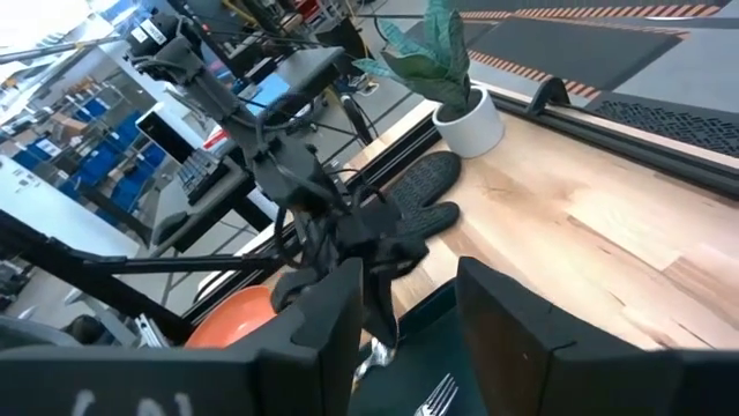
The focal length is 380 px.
Query: From this vantage point, how far off is point x=528, y=370, in mm? Answer in JSON.
Result: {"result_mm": 64}
Query: Where along the depth axis is point x=588, y=97, counting from the camera, in mm? Answer in JSON.
Result: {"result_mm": 2047}
Query: Estimate the distance between the camera and point x=676, y=287. Answer in mm. Answer in JSON.
Result: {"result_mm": 334}
